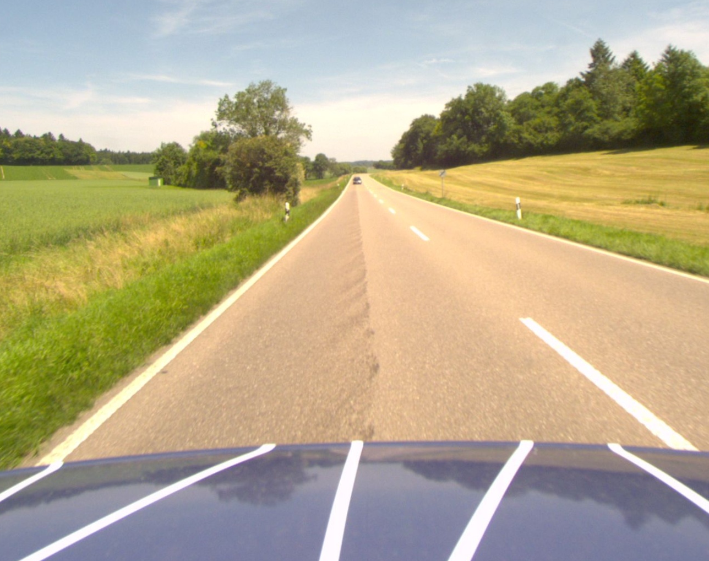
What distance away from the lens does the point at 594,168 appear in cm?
7582

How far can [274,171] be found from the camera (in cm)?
3374

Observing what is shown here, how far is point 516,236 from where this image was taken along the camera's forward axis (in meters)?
15.1

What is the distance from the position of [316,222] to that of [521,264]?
12.7 meters

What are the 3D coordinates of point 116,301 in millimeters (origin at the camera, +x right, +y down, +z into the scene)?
(-4430, 340, 9580)

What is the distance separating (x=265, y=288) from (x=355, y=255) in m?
3.70

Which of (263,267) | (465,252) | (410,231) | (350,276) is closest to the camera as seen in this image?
(350,276)

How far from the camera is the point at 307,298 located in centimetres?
768

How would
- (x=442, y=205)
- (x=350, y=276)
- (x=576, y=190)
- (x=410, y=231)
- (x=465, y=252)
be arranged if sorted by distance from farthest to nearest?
1. (x=576, y=190)
2. (x=442, y=205)
3. (x=410, y=231)
4. (x=465, y=252)
5. (x=350, y=276)

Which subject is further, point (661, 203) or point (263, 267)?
point (661, 203)

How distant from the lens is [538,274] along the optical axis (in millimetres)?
9127

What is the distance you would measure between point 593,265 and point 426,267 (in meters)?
3.32

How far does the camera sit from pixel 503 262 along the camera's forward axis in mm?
10310

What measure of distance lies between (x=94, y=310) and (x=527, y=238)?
37.0ft

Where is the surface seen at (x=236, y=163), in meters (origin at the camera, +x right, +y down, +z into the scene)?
(-8.54, -8.48, 35.49)

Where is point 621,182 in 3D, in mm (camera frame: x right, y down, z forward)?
(31603, -11567, 57990)

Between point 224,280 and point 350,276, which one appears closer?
point 224,280

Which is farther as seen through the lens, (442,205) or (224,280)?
(442,205)

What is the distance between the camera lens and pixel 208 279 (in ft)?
28.3

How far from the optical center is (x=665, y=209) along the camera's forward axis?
3360cm

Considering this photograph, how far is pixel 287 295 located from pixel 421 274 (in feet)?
8.75

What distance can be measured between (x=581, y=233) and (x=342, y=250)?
6.69 metres

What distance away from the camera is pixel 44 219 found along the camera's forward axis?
19551 millimetres
